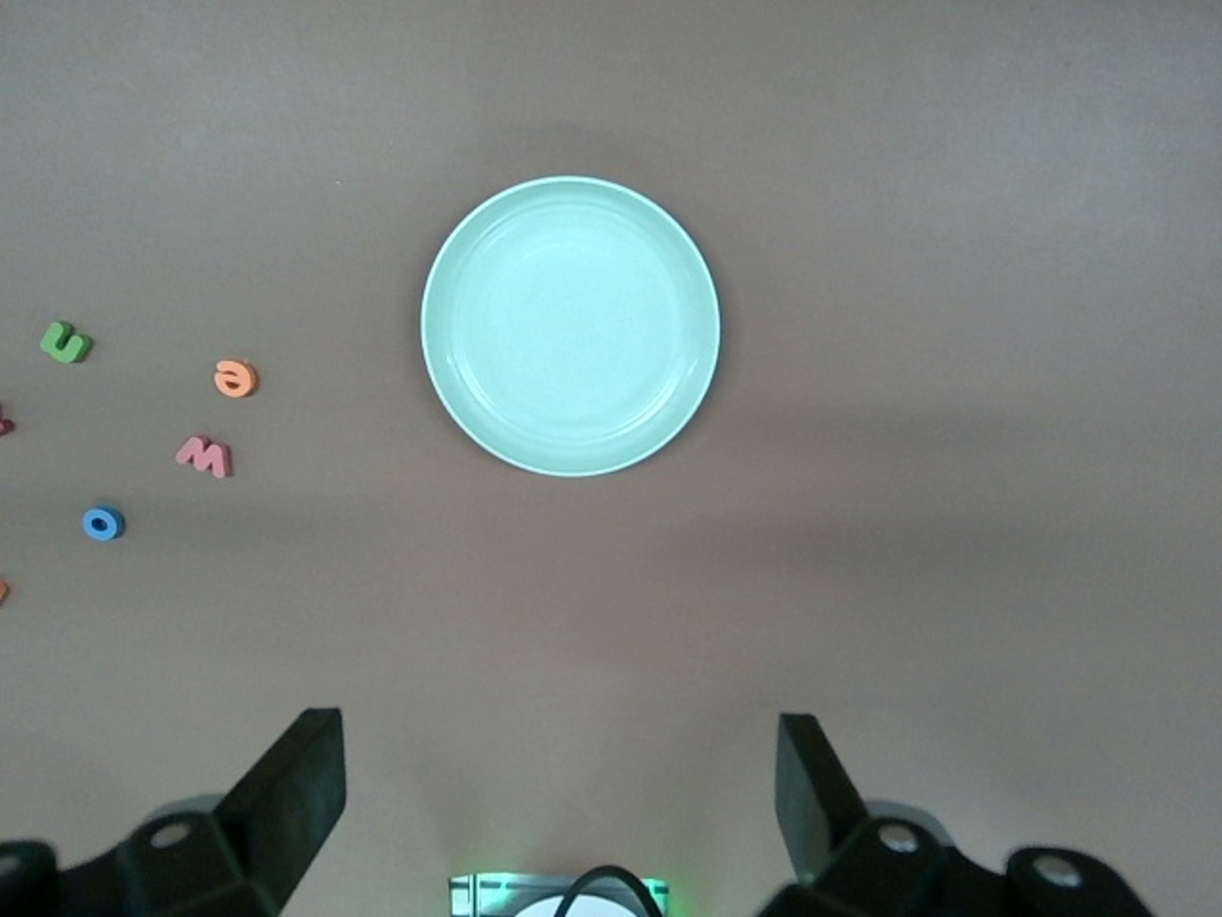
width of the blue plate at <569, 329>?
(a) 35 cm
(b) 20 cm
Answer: (b)
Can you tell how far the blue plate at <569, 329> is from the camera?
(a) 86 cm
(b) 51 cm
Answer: (b)
